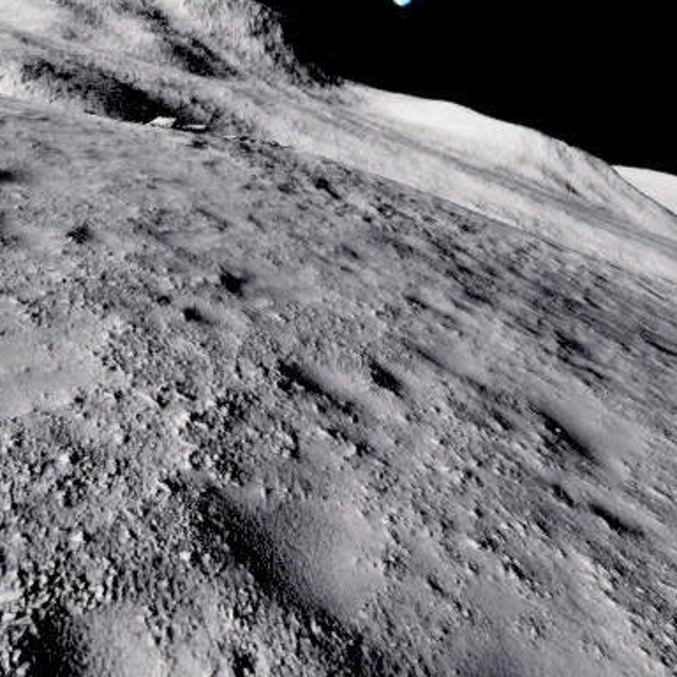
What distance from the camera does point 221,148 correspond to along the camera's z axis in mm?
19325

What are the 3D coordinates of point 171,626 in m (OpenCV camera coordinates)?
(-0.71, 1.23, 2.41)

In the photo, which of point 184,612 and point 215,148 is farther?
point 215,148

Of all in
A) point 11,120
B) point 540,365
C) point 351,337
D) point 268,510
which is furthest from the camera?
point 11,120

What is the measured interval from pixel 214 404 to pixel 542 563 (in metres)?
2.48

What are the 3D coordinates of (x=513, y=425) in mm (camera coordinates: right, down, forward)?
(1733, 860, 5641)

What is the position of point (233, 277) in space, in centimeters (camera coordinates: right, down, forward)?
(-134, -78, 712)

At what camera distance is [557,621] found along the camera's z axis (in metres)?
3.23

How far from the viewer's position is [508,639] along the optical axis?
298cm

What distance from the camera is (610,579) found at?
3778 millimetres

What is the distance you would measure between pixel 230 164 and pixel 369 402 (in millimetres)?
13069

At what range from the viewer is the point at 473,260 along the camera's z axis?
1411cm

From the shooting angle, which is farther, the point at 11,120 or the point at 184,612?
the point at 11,120

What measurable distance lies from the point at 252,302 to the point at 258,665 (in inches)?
180

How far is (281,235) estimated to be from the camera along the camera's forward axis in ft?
33.1

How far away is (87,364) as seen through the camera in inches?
164

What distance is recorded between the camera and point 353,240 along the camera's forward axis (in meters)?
11.7

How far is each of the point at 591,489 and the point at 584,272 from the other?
15372 millimetres

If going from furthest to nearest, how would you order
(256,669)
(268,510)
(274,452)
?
(274,452), (268,510), (256,669)

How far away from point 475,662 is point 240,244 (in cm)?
701

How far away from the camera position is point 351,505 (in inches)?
141

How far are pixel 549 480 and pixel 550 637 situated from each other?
1877 millimetres

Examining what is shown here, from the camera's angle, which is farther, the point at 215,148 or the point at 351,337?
the point at 215,148
